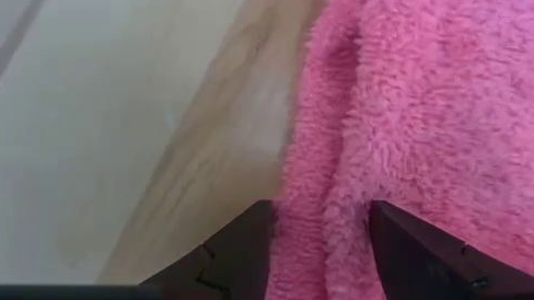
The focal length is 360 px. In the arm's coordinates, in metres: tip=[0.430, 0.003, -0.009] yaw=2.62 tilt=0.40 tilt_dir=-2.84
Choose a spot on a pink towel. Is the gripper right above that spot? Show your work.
Pink towel: pixel (466, 116)
Spot straight below the gripper: (321, 213)
Error right in the image ≈ 0.042 m
Error up in the image ≈ 0.029 m
Image right, in the arm's axes = (cos(yaw), sin(yaw)) = (cos(2.62), sin(2.62)) = (-0.867, 0.498)
Image up, in the arm's axes = (-sin(yaw), cos(yaw)) = (-0.498, -0.867)
Move = error right * image right + error up * image up = 0.042 * (-0.867, 0.498) + 0.029 * (-0.498, -0.867) = (-0.051, -0.004) m
Goal = tip + move = (0.430, 0.003) + (-0.051, -0.004) = (0.379, -0.001) m
Length of the move = sqrt((-0.051)^2 + (-0.004)^2) = 0.051 m
Lined up (within 0.02 m)? 0.051 >= 0.02, so no
